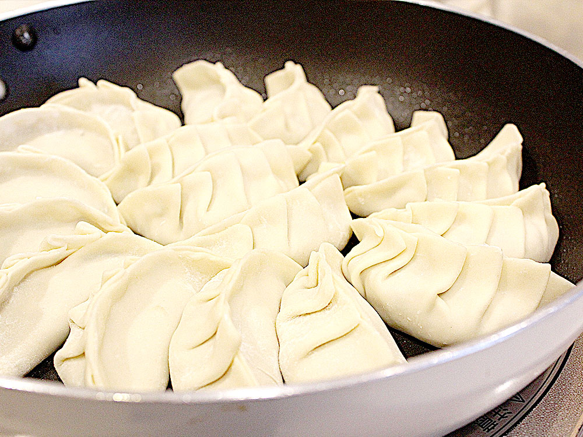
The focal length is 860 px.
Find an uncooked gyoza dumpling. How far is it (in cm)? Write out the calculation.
Location: (443, 282)
Endpoints: (344, 261), (568, 289)
Apparent size = √((568 - 344)² + (289 - 261)²) = 226 px
Actual size ≈ 8.0 cm
Distance = focal length · actual size / apparent size = 860 · 8.0 / 226 = 30.4 cm
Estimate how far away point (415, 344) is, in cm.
32.0
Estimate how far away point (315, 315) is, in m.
0.300
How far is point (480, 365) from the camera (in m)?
0.235
